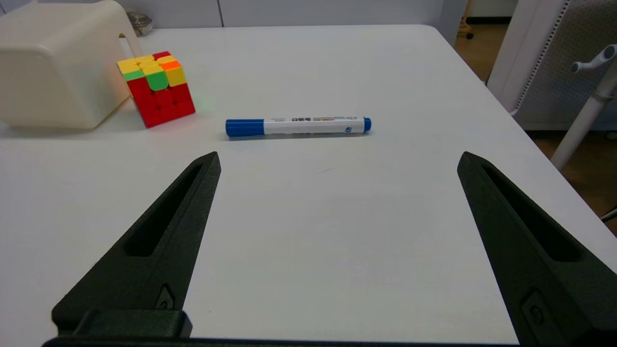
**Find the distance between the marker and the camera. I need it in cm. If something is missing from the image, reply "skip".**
36.0 cm.

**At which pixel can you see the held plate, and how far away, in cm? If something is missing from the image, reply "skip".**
skip

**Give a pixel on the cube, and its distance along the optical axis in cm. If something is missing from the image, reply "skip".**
(156, 88), 36.0 cm

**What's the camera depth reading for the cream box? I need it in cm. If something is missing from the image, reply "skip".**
31.9 cm.

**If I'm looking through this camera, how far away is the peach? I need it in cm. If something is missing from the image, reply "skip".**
skip

